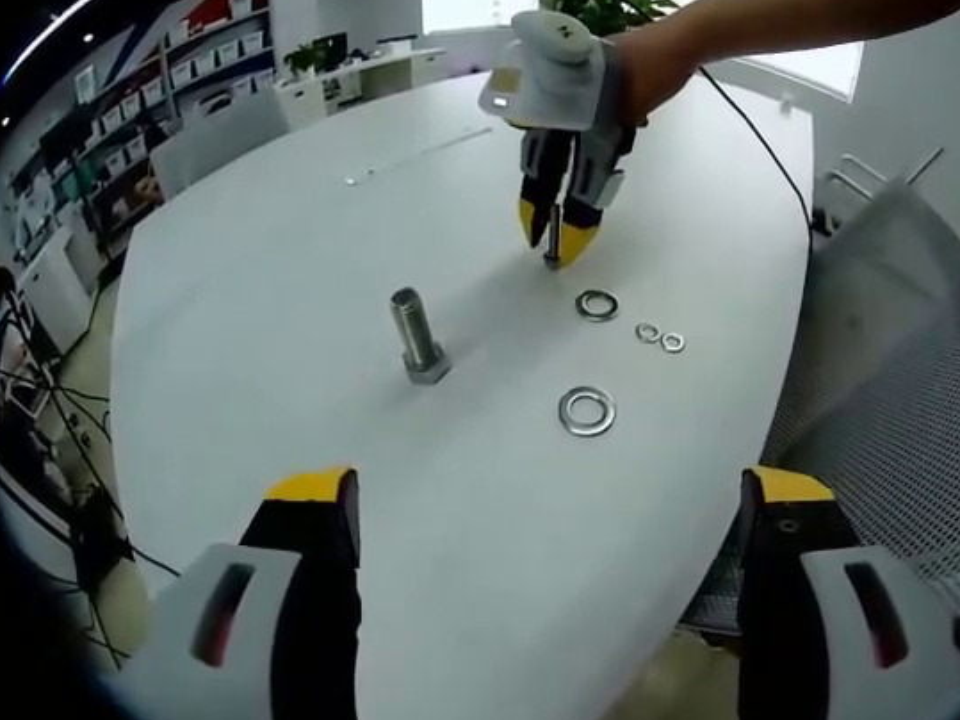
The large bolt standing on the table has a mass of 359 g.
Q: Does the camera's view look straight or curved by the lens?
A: Curved, with wide-angle distortion
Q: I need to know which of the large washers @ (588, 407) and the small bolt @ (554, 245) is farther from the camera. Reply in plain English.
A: the small bolt
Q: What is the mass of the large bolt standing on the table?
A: 359 g
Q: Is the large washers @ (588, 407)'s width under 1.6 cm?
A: no
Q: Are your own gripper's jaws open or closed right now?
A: Open
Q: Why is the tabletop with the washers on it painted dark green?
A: The tabletop isn't dark green; it's white.
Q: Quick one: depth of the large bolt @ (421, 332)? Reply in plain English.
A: Roughly 22.5 cm.
